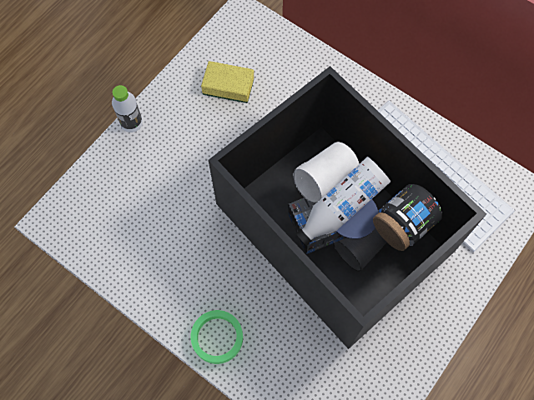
Camera-to-bottle near [344, 200] range? Use a full sentence.

Looking through the camera, the bottle near [344, 200] is about 1.22 metres away.

Which is farther out, the point at [168, 169] or the mug near [324, 171]? Use a full sentence.

From the camera's viewpoint, the farther of the point at [168, 169] and the mug near [324, 171] is the point at [168, 169].

Of the two, the point at [135, 223] and the point at [460, 232], which one is farther back? Use a full sentence.

Seen from the camera, of the point at [135, 223] and the point at [460, 232] the further one is the point at [135, 223].

In terms of distance to the camera, which is greater: the jar near [407, 217] or the point at [255, 181]? Use a full sentence.

Of the two, the jar near [407, 217] and the point at [255, 181], the farther is the point at [255, 181].

Camera-to-point at [425, 90] range? Use a full sentence.

The camera sees the point at [425, 90] at a depth of 1.85 metres.

